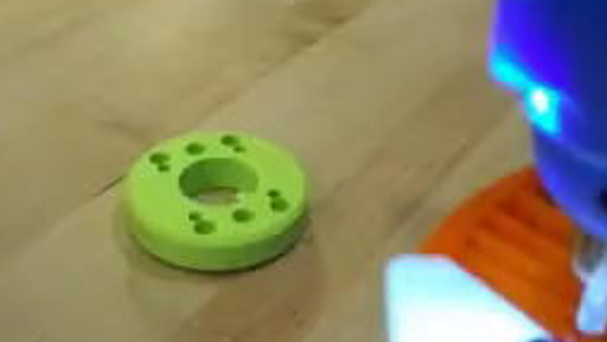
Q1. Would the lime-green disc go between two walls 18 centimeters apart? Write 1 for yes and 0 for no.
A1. 1

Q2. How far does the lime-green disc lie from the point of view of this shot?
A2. 43.6 centimeters.

